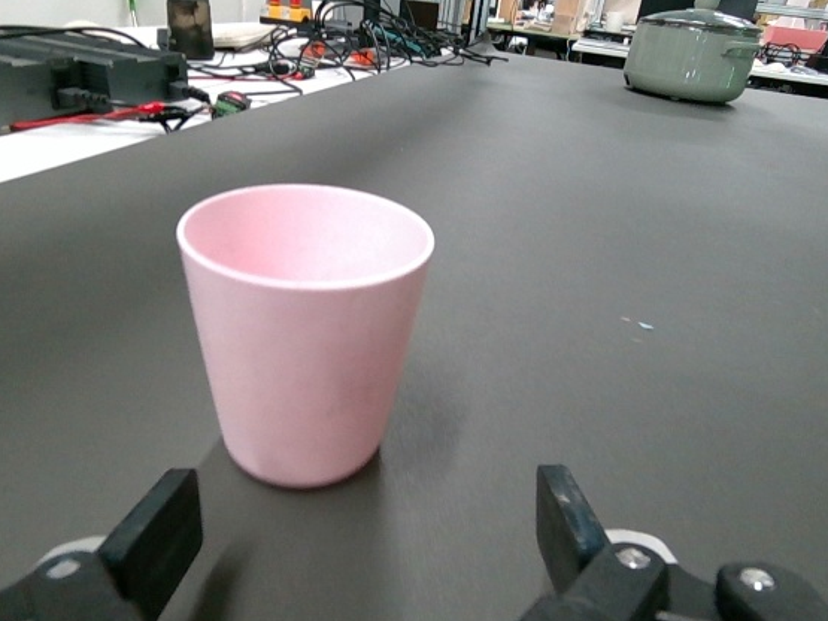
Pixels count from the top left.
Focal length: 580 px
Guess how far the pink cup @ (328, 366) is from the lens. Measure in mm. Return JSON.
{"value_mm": 158}
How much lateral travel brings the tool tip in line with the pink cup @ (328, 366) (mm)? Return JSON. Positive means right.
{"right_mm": -11}
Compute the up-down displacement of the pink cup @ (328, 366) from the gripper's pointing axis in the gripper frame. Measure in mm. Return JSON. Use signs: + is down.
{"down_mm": -41}
